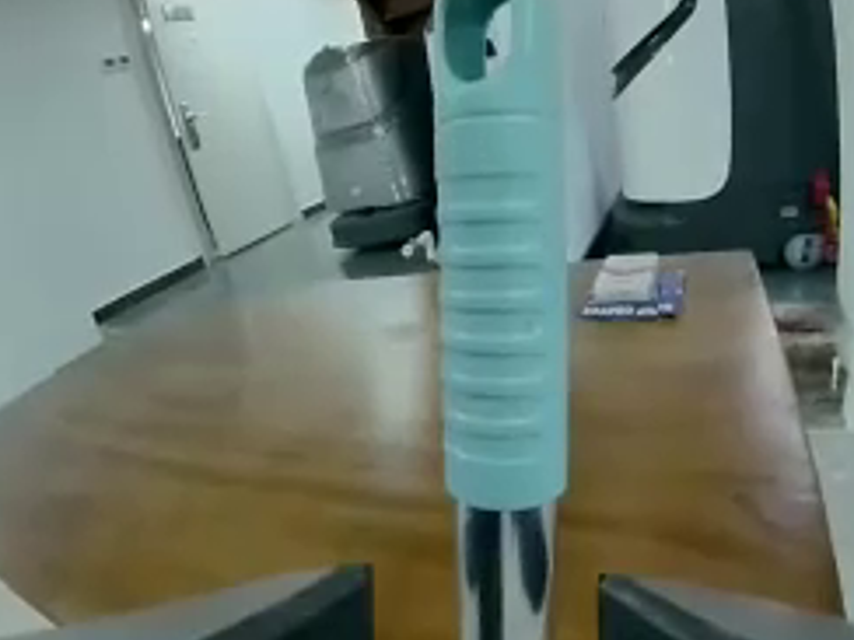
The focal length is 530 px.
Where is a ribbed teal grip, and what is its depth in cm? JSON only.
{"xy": [498, 110], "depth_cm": 8.2}
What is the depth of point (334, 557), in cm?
29.3
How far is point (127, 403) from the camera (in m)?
0.558
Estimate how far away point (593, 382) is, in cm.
41.1
